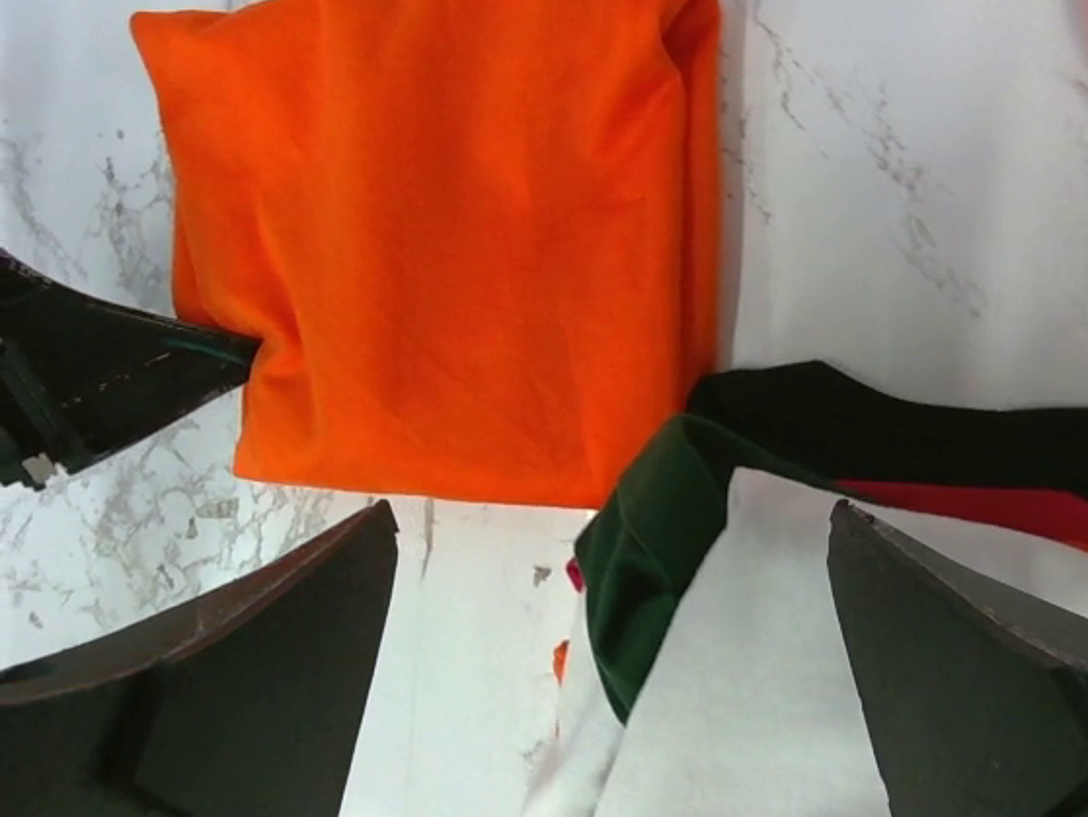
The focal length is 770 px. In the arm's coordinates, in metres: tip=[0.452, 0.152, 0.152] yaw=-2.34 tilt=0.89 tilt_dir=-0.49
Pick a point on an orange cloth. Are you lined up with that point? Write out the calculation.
Orange cloth: pixel (449, 170)
Spot straight below the gripper: (673, 498)
Gap right in the image ≈ -0.091 m
Gap up in the image ≈ 0.105 m
Image right, in the arm's axes = (cos(yaw), sin(yaw)) = (cos(-2.34), sin(-2.34)) = (-0.696, -0.718)
Image up, in the arm's axes = (-sin(yaw), cos(yaw)) = (0.718, -0.696)
Move = gap right × image right + gap up × image up = -0.091 × (-0.696, -0.718) + 0.105 × (0.718, -0.696) = (0.139, -0.008) m
Goal = tip + move = (0.452, 0.152) + (0.139, -0.008) = (0.591, 0.144) m
Distance to move = √(0.139² + (-0.008)²) = 0.139 m
Lined up (within 0.02 m)? 0.139 ≥ 0.02, so no
